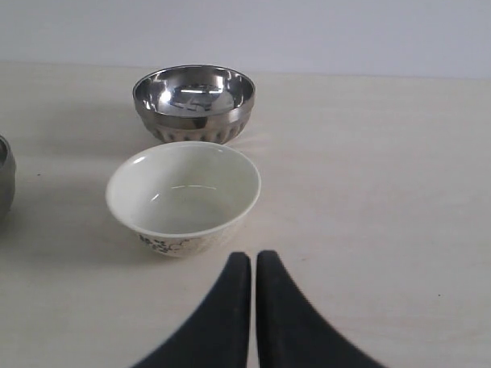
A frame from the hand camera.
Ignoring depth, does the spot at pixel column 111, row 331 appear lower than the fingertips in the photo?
Yes

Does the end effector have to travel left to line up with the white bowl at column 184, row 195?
Yes

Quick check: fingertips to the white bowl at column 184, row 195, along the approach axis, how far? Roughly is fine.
0.26 m

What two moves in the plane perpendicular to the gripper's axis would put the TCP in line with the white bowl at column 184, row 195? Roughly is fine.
0.07 m left, 0.09 m down

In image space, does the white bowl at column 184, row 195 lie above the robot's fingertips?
Yes

